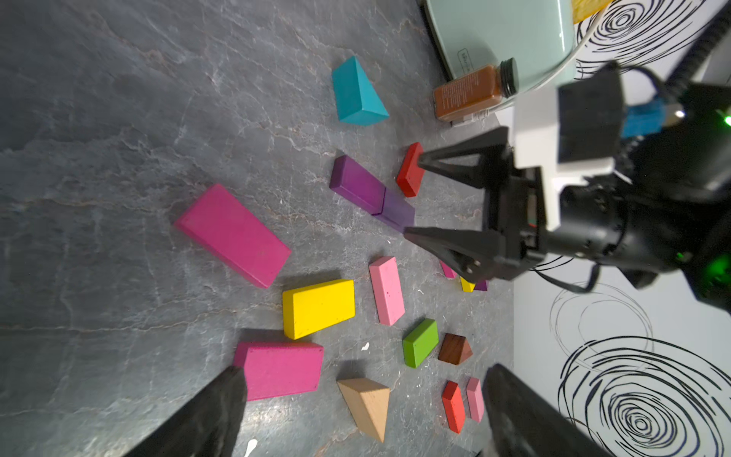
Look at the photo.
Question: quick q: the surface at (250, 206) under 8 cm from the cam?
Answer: no

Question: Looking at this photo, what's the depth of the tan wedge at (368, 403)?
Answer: approx. 20.5 cm

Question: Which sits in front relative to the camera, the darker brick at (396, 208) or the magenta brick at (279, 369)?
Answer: the magenta brick

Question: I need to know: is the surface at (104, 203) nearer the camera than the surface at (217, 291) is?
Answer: yes

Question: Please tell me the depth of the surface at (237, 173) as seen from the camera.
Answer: approx. 16.5 cm

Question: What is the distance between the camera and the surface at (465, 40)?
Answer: approx. 36.3 cm

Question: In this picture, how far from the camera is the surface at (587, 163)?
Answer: approx. 13.6 cm

